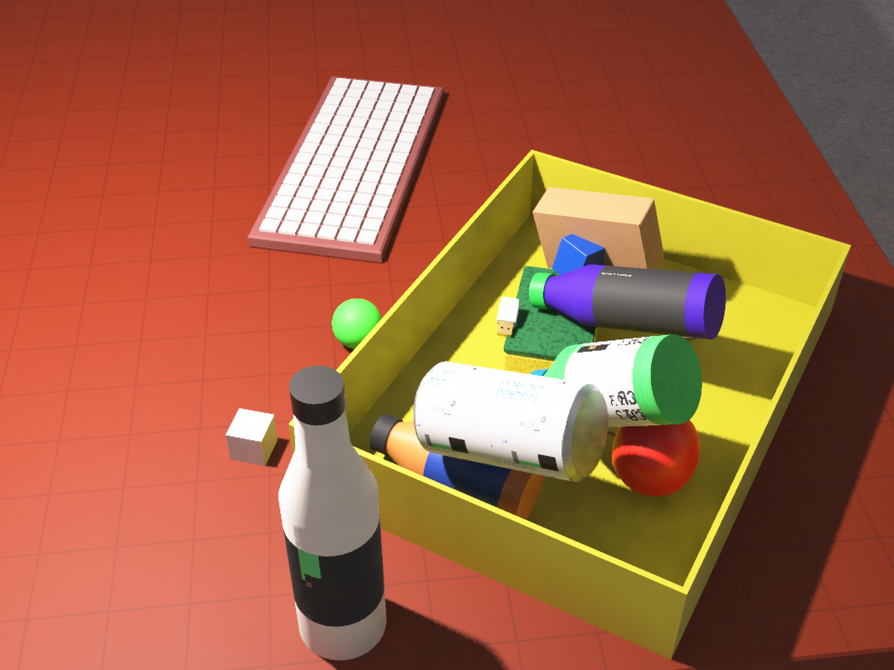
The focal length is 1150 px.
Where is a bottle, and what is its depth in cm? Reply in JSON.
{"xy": [635, 299], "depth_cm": 89.5}
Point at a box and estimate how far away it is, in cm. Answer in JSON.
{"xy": [602, 225], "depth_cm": 96.1}
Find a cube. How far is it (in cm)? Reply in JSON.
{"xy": [251, 436], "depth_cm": 87.5}
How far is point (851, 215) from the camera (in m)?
1.128
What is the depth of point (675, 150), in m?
1.212
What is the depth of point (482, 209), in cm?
101.0
